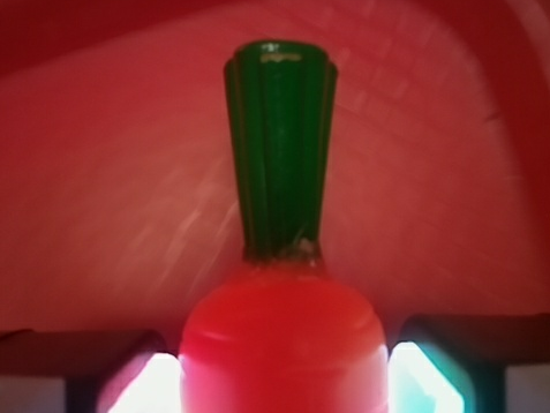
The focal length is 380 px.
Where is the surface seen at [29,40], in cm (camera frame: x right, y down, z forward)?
(-6.5, -4.4, 9.6)

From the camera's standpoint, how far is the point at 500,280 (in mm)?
106

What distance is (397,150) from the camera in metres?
0.107

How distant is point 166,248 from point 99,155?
0.031 meters

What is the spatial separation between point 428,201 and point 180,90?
0.246 ft

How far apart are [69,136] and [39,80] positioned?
0.017m

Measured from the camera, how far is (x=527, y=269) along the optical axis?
0.108m

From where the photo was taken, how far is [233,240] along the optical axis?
100 millimetres

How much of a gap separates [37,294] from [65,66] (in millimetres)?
61

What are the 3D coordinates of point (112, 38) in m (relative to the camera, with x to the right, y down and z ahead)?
(-0.044, -0.046, 0.101)

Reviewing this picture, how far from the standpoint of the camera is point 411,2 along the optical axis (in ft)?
0.365

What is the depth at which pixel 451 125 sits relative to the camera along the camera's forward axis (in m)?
0.110

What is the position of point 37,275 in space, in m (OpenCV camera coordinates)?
(-0.061, 0.018, 0.094)

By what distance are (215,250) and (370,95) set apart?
61mm

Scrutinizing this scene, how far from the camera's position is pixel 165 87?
10.3 cm

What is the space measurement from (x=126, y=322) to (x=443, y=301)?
0.085 m

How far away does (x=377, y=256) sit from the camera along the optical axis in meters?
0.104

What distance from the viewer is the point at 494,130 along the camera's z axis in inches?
4.36
